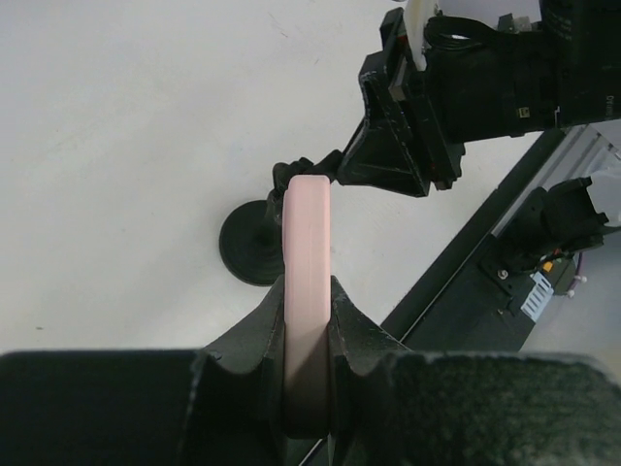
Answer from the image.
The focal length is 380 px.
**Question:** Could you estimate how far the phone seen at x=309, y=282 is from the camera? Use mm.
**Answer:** ~105 millimeters

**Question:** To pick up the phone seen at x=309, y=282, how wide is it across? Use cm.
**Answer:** ~1.3 centimeters

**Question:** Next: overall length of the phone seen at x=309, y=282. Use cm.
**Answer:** ~7.4 centimeters

